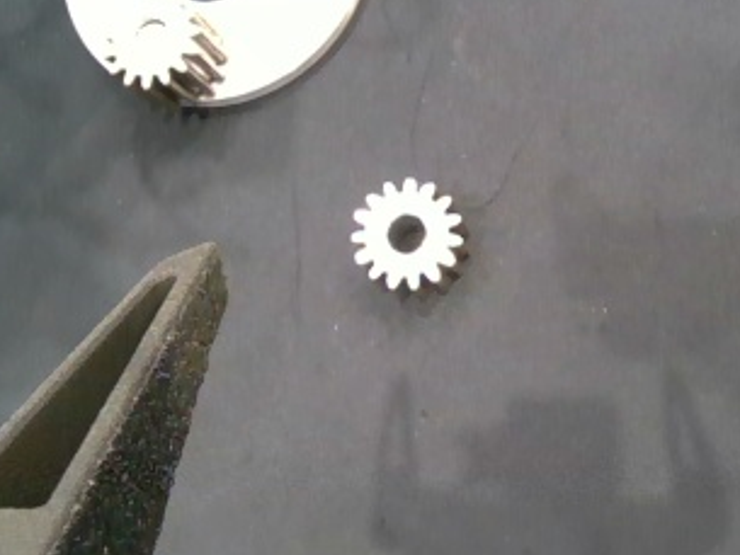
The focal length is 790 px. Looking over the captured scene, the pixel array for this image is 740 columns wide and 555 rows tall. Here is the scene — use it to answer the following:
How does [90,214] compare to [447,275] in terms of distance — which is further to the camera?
[90,214]

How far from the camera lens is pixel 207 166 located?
343 millimetres

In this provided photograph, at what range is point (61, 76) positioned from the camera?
36.6cm

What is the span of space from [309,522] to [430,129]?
6.46 inches

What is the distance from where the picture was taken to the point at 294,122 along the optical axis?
33.6cm

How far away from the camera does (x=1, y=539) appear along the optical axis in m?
0.077

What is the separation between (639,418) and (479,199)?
0.345 feet

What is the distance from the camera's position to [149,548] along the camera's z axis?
99mm

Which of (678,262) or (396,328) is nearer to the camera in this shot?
(678,262)

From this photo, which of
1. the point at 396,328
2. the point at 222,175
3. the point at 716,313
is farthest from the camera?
the point at 222,175

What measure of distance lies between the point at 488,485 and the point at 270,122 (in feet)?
0.571

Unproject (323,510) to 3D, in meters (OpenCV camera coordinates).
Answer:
(-0.017, 0.092, 0.310)

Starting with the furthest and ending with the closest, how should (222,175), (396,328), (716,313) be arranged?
(222,175)
(396,328)
(716,313)

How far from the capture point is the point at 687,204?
29.3cm

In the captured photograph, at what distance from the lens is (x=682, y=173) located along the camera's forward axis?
11.62 inches

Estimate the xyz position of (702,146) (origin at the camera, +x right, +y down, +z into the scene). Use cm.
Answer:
(12.9, -5.1, 29.5)

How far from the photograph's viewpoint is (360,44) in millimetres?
335

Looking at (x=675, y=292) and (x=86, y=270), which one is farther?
(x=86, y=270)

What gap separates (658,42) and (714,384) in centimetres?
13.6

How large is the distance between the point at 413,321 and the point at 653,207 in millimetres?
104

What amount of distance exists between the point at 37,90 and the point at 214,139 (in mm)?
88

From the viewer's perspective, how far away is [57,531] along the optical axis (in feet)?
0.253

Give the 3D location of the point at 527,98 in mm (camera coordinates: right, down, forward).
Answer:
(64, -72, 314)
